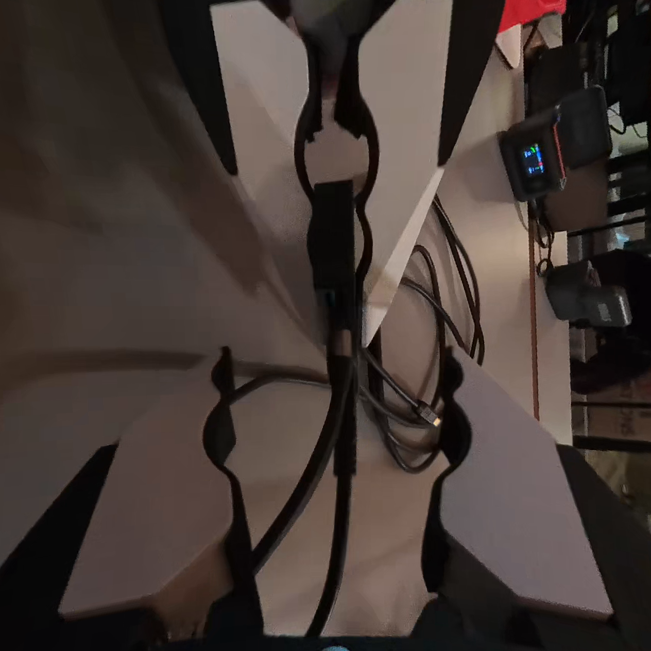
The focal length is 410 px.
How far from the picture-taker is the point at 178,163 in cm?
19.9

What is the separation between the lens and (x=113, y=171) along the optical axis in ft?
0.583

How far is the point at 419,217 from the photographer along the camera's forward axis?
0.139 m

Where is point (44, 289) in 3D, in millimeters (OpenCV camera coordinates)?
(-99, -11, 154)

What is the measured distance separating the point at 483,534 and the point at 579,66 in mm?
747

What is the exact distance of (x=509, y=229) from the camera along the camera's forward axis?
484mm

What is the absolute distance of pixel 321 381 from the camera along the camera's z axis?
0.243 metres

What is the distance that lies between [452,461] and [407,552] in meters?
0.235

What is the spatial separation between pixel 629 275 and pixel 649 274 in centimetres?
8.1

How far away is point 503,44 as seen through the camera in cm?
49.6

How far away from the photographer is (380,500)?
0.894ft

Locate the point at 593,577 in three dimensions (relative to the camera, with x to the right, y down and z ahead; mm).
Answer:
(42, 39, 58)

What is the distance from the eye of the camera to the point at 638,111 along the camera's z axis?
1.587m

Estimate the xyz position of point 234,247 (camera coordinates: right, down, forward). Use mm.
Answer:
(-44, -35, 213)

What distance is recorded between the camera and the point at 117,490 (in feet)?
0.254
